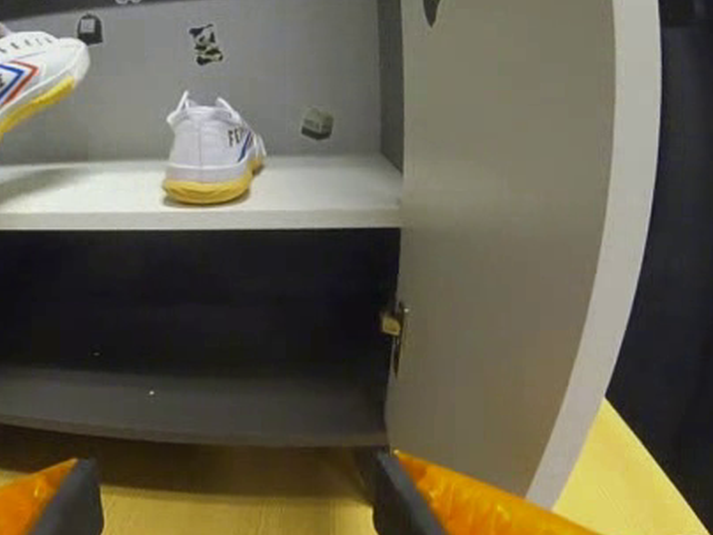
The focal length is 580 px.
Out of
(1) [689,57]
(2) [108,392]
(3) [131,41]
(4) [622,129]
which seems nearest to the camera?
(4) [622,129]

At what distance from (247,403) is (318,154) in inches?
13.09

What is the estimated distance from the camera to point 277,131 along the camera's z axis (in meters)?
0.624

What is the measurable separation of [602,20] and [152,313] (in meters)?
0.587

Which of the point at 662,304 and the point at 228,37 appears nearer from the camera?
the point at 228,37

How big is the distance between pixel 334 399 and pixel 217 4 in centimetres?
48.8

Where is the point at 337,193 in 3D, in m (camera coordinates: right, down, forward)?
(-0.013, -0.063, 0.421)

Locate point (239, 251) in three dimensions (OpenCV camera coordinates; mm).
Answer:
(-137, -20, 649)

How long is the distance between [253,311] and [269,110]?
26.1 centimetres

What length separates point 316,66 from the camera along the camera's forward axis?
59.7 centimetres

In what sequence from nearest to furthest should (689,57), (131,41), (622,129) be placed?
1. (622,129)
2. (131,41)
3. (689,57)

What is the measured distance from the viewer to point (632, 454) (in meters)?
0.589

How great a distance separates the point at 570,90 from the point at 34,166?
1.946 ft

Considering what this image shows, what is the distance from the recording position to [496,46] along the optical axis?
18.9cm

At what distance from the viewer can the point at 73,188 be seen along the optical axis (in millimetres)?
444

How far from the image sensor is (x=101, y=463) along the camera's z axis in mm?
518

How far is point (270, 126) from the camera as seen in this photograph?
0.621 m

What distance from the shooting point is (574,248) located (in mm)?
149

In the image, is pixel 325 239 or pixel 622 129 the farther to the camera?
pixel 325 239

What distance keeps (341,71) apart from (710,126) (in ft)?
2.086

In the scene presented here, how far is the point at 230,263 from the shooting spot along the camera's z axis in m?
0.655

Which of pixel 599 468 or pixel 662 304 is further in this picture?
pixel 662 304

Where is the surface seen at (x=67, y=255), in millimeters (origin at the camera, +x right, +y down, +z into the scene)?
(-355, -13, 634)
